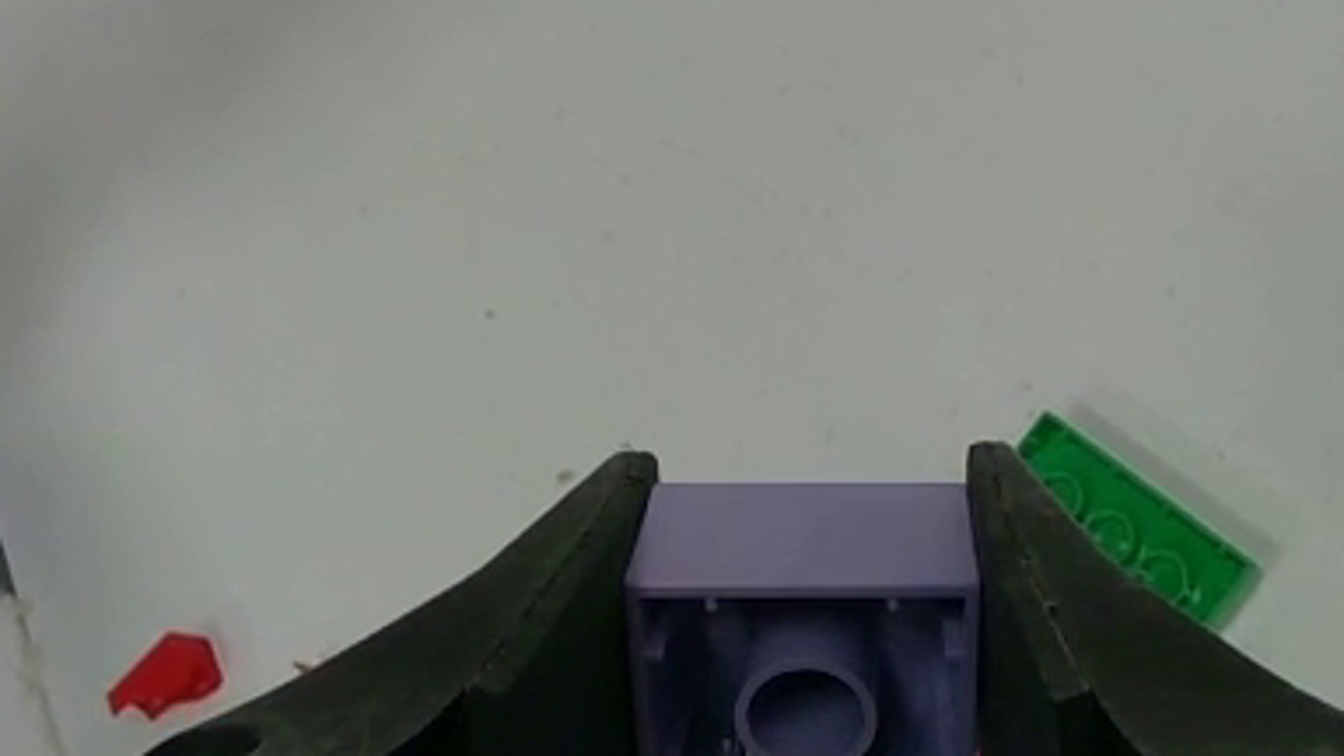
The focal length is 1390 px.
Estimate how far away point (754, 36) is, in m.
0.45
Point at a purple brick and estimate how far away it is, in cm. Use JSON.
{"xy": [806, 614], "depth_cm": 12.7}
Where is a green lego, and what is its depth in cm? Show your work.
Position in the image: (1132, 519)
Endpoints: (1021, 441), (1234, 599)
Size in pixels = √((1234 − 1021)² + (599 − 441)²) = 265 px
Physical size ≈ 6.5 cm
Depth = focal length × physical size ÷ size in pixels = 1390 × 6.5 ÷ 265 = 34.1 cm
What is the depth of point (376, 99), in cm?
52.4
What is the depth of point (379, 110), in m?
0.52
